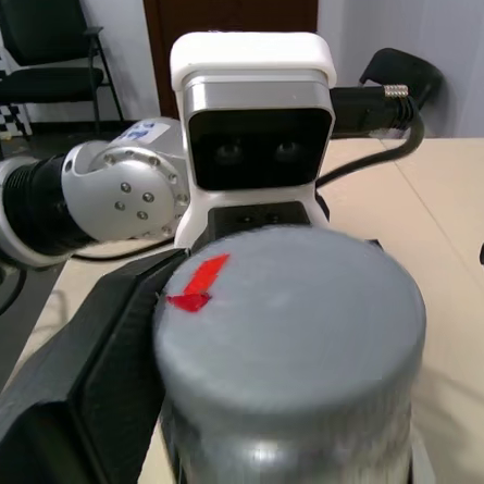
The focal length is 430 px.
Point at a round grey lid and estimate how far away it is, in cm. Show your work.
Position in the image: (308, 331)
Endpoints: (154, 348), (422, 302)
Span in the image = √((422 - 154)² + (348 - 302)²) = 272 px
Physical span ≈ 4.7 cm
Distance = focal length · physical span / span in the image = 430 · 4.7 / 272 = 7.4 cm
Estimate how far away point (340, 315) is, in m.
0.073
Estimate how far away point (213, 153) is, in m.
0.129
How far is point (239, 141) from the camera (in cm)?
12.8
